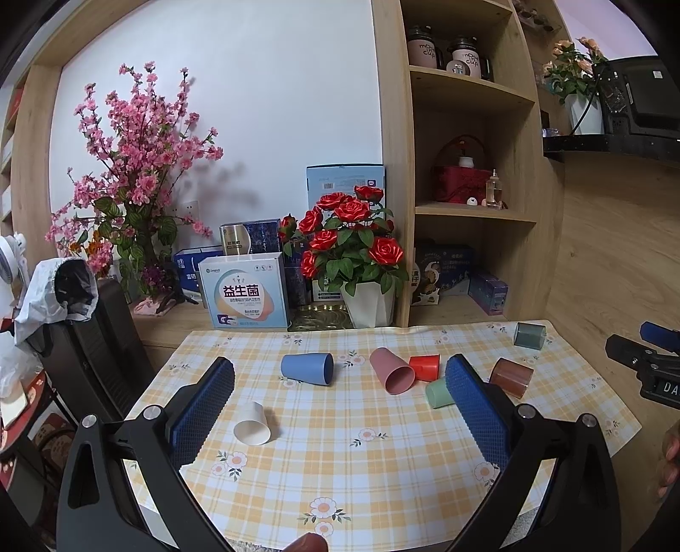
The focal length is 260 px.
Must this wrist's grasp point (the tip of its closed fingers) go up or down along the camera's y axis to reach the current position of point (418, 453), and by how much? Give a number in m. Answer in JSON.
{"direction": "down", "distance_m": 0.265}

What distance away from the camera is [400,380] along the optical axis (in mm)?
542

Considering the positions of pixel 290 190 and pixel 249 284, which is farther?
pixel 290 190

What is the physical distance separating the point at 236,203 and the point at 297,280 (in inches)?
16.51

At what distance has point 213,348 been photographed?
0.686 metres

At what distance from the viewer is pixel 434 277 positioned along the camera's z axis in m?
0.909

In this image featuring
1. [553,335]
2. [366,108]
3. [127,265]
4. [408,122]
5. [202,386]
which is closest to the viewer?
[202,386]

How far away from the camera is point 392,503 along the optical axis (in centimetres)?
28.4

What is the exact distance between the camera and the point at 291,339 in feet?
2.403

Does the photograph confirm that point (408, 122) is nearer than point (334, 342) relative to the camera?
Yes

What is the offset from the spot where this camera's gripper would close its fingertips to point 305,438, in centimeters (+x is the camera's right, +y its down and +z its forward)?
(-6.0, 25.4, 28.9)

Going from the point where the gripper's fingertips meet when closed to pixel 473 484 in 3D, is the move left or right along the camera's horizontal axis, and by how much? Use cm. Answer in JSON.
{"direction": "right", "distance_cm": 22.1}

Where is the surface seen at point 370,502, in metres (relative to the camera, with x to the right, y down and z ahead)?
(0.049, 0.335, 0.291)

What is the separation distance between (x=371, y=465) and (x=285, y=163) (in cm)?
98.5

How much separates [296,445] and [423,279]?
27.86 inches

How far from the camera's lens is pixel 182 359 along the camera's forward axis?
62.4 cm

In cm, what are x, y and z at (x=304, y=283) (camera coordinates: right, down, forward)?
(-12.3, 0.6, 95.5)

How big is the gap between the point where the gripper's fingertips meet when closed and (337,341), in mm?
608

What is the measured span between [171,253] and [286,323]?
25.53 inches

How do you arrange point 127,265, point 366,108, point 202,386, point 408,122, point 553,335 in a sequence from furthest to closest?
point 127,265 → point 366,108 → point 553,335 → point 408,122 → point 202,386

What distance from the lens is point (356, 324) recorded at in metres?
0.786

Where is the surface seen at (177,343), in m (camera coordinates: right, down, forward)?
(-0.552, 0.211, 0.755)

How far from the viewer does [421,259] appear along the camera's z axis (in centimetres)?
88.5

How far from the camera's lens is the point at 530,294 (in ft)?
2.299

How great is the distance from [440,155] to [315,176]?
1.519ft

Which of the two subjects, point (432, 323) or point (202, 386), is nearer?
point (202, 386)

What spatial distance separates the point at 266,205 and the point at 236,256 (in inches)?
10.90
